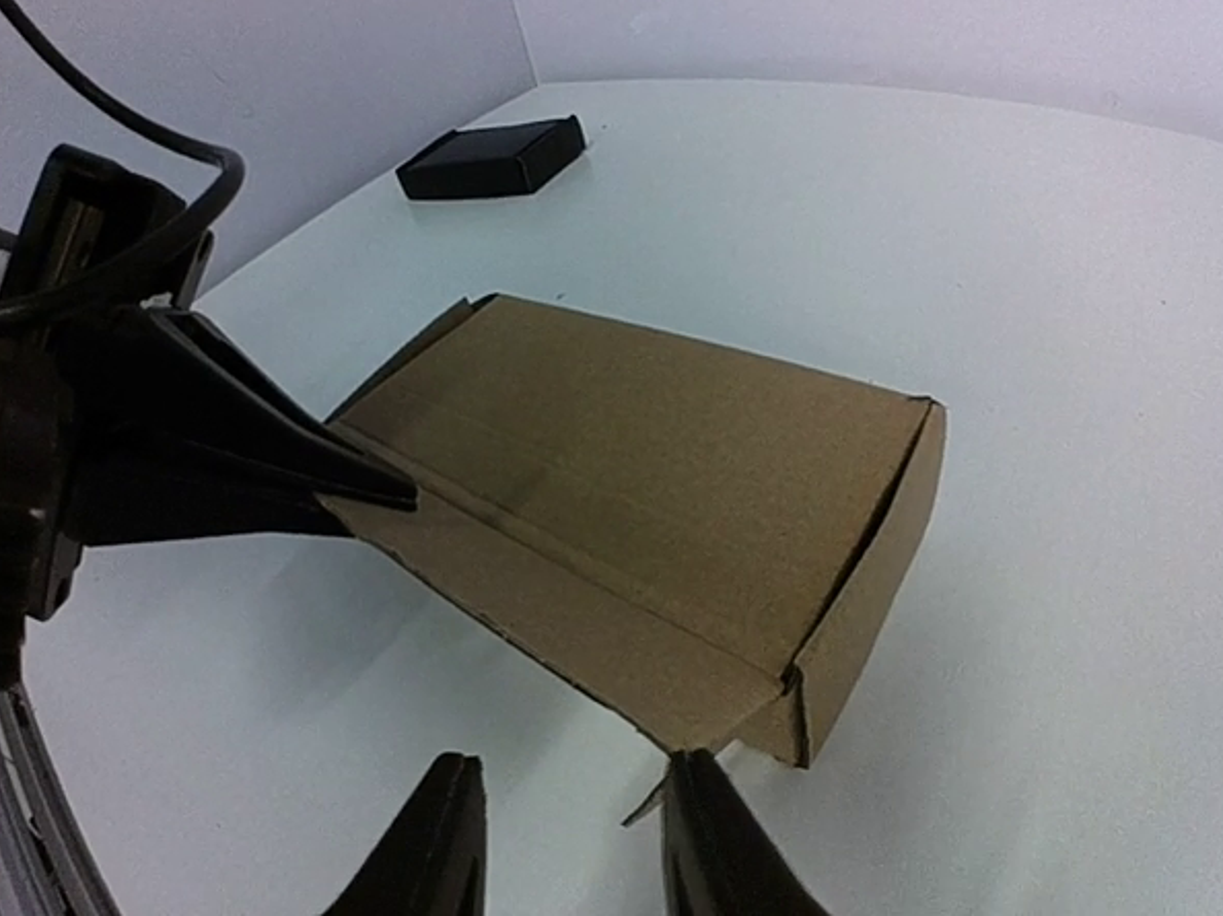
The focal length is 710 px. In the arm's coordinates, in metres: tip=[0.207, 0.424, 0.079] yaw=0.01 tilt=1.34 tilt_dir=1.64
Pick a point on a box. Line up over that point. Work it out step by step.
Box: pixel (684, 519)
Going straight down, the gripper lands at: (666, 894)
Offset right in the picture: about 0.019 m
Offset up in the picture: about 0.076 m
Picture right, in the arm's axes = (cos(yaw), sin(yaw)) = (cos(0.01), sin(0.01)) = (1.000, 0.010)
Picture up, in the arm's axes = (-sin(yaw), cos(yaw)) = (-0.010, 1.000)
Move = offset right * picture right + offset up * picture up = 0.019 * (1.000, 0.010) + 0.076 * (-0.010, 1.000) = (0.018, 0.076) m
New position = tip + move = (0.207, 0.424) + (0.018, 0.076) = (0.225, 0.500) m
Distance to move = sqrt(0.018^2 + 0.076^2) = 0.078 m
Lined up before the move (within 0.02 m)? 0.078 >= 0.02, so no
